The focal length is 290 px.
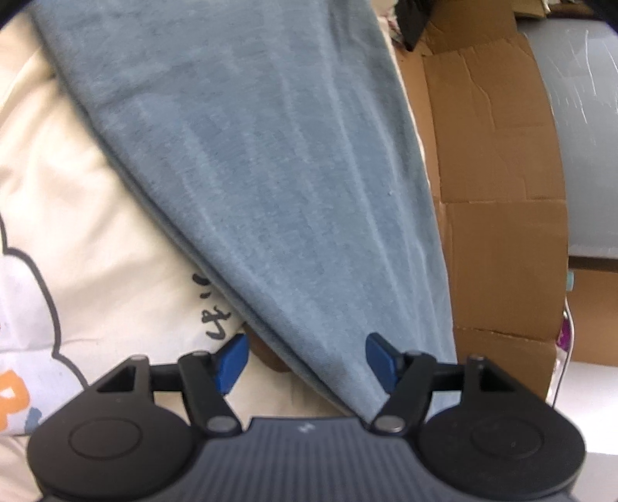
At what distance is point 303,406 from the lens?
0.202 m

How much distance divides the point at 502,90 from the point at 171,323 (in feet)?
1.833

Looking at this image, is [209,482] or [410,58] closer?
[209,482]

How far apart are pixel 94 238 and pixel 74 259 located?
14 millimetres

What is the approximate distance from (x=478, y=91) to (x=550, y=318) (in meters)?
0.401

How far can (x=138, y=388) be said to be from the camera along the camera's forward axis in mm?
71

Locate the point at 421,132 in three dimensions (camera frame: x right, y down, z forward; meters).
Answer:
(0.176, -0.218, 0.385)

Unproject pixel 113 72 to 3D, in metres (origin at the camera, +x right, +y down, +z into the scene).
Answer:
(-0.102, -0.105, 0.096)

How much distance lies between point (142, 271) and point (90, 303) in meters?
0.032

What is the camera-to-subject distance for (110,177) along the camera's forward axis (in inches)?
4.41

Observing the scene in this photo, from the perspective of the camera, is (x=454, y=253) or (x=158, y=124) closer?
(x=158, y=124)

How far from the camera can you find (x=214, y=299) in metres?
0.155

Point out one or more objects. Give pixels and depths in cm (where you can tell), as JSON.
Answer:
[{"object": "cream printed bedcover", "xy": [77, 231], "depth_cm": 10.3}, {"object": "blue-grey denim-like garment", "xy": [262, 162]}]

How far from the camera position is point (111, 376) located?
0.074m

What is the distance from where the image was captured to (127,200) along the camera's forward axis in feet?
0.394

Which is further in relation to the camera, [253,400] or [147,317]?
[253,400]

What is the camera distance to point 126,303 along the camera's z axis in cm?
12.2

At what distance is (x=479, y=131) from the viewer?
1.257 ft
